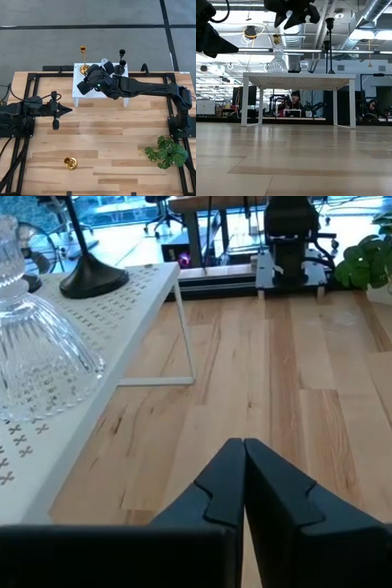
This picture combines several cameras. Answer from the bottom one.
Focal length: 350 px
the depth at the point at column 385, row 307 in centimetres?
57.8 centimeters
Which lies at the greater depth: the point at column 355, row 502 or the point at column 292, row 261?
The point at column 292, row 261
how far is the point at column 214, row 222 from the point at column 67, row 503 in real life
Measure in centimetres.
267.8 centimeters
